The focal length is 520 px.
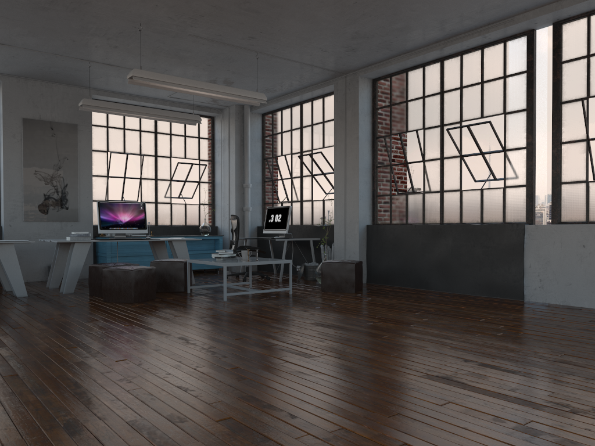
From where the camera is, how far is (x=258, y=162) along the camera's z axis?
1037cm

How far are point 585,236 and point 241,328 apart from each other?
3.78 m

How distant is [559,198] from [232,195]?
6.06 meters

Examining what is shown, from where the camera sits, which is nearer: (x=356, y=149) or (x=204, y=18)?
(x=204, y=18)

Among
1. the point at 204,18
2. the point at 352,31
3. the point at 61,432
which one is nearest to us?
the point at 61,432

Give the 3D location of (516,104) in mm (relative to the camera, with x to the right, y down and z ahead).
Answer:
(2641, -1604, 6203)

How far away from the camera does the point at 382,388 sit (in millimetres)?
2731

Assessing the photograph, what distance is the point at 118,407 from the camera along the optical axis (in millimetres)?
2444

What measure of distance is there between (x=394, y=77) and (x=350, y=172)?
5.09 ft

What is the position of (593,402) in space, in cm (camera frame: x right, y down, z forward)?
(144, 80, 251)

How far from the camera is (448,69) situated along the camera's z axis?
6.95 m

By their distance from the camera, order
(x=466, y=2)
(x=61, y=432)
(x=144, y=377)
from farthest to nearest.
1. (x=466, y=2)
2. (x=144, y=377)
3. (x=61, y=432)

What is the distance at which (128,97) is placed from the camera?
30.4 feet

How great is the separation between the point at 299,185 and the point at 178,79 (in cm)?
374

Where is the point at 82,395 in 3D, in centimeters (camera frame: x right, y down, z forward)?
(-109, 81, 262)

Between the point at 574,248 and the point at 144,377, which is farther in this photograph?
the point at 574,248

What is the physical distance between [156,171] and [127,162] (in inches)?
23.8

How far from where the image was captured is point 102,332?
421 cm

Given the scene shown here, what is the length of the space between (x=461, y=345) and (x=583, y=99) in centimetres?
338

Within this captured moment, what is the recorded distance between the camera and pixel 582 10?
18.0 feet

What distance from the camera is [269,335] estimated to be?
13.4ft

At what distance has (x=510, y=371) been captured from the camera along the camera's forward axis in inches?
119

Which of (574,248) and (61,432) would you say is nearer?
(61,432)
